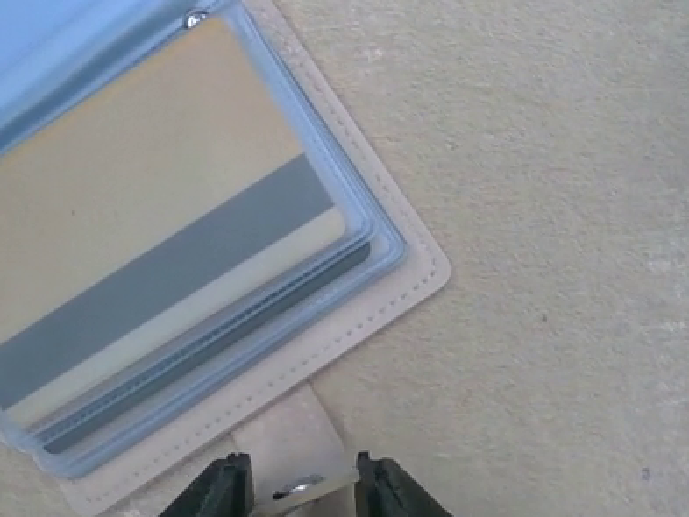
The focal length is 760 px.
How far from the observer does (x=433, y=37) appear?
0.171 m

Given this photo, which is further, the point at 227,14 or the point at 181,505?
the point at 227,14

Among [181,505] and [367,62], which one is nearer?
[181,505]

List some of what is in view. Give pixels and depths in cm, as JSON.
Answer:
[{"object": "card holder", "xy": [67, 172], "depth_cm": 16.3}]

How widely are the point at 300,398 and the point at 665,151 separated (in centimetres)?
9.7

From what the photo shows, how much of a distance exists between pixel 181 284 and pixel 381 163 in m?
0.051

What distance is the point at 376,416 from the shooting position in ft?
0.570

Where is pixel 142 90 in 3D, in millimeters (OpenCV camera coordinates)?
(-43, -36, 162)

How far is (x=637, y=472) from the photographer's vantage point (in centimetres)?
17.1

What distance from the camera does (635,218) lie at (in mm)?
170

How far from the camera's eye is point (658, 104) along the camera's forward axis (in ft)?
0.556

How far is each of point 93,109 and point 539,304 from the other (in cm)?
10.6

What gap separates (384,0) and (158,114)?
5.6 cm

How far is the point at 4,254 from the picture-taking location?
0.164 metres

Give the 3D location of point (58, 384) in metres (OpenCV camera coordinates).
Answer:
(-0.062, 0.027, 0.162)

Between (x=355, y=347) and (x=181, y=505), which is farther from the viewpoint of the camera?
(x=355, y=347)

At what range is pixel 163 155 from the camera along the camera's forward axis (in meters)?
0.161

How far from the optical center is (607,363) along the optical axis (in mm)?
171
